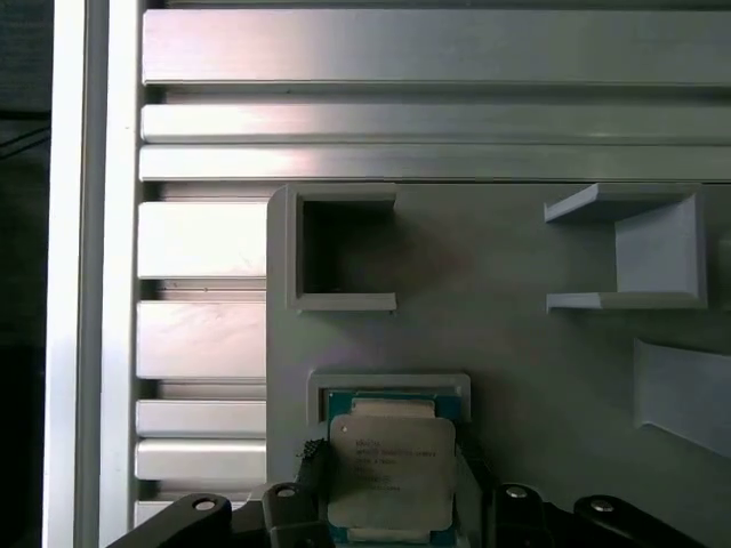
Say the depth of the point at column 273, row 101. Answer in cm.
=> 18.5 cm
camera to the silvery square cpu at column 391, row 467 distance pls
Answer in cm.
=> 15.1 cm
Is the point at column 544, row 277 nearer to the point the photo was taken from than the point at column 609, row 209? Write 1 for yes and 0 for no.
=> 0
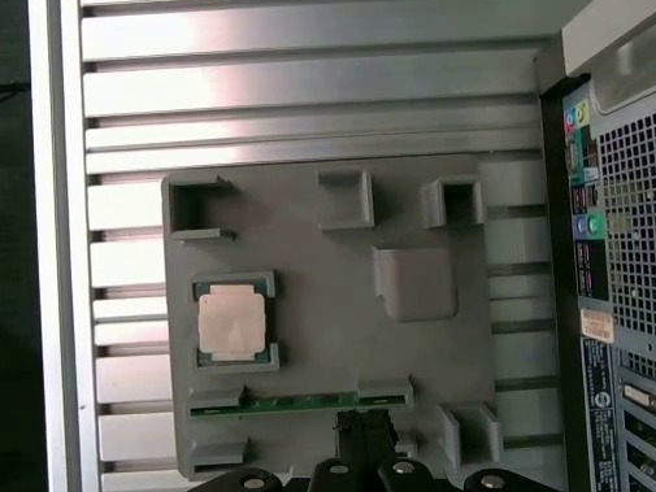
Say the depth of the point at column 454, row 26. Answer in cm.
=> 35.6 cm
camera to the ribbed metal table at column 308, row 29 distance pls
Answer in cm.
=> 35.6 cm
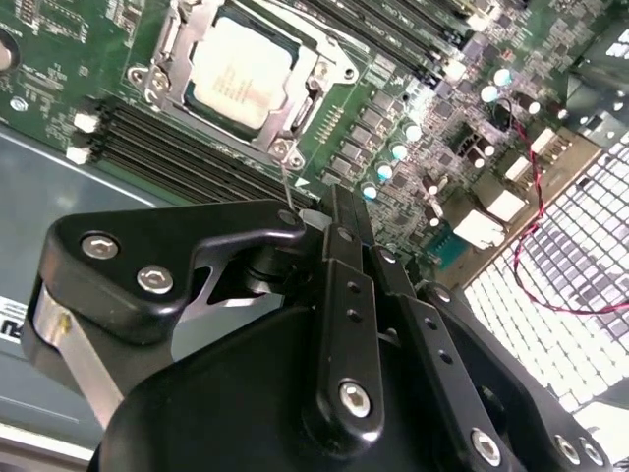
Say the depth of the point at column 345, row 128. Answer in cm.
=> 21.3 cm
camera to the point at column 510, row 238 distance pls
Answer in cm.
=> 20.8 cm
